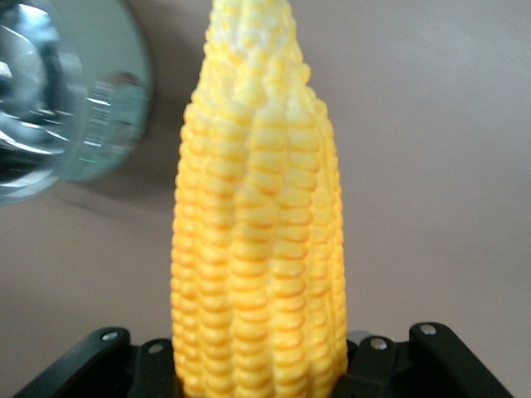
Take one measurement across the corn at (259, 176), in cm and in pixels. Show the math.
Actual size ≈ 4.6 cm
Endpoints: (177, 178), (339, 175)
Size in pixels = √((339 − 177)² + (178 − 175)²) = 162 px
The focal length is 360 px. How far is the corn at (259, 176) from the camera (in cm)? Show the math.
Depth = focal length × actual size / size in pixels = 360 × 4.6 / 162 = 10.2 cm
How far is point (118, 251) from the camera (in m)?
0.508
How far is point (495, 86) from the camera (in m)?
0.383
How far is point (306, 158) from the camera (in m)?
0.095
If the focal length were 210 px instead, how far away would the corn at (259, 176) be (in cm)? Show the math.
Depth = focal length × actual size / size in pixels = 210 × 4.6 / 162 = 6.0 cm
